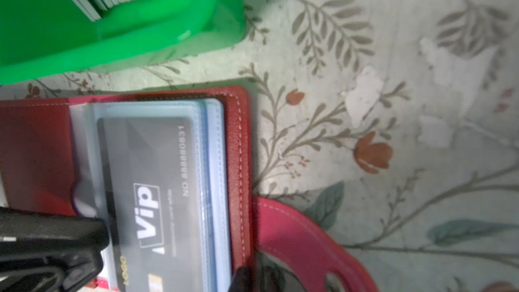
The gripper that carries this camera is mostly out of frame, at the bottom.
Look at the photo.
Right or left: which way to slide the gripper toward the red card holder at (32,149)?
left
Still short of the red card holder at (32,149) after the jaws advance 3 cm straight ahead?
yes
